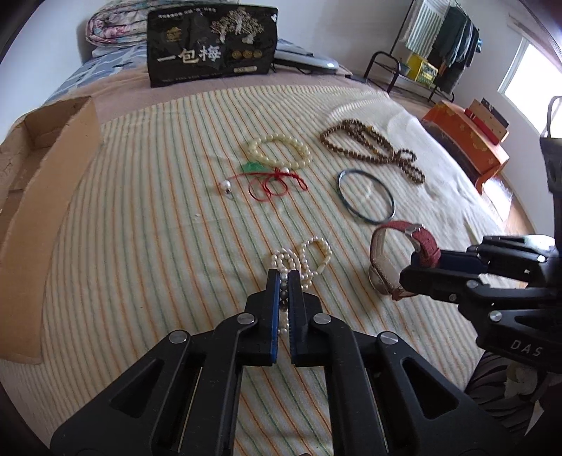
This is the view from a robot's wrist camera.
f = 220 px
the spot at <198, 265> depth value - 14.0 cm.
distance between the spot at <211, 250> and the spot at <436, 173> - 35.5 cm.
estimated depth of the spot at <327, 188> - 20.6 cm.
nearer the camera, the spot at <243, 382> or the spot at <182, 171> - The spot at <243, 382>.
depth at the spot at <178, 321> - 11.7 cm.
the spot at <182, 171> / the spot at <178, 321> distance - 13.1 cm.
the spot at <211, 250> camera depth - 14.8 cm.
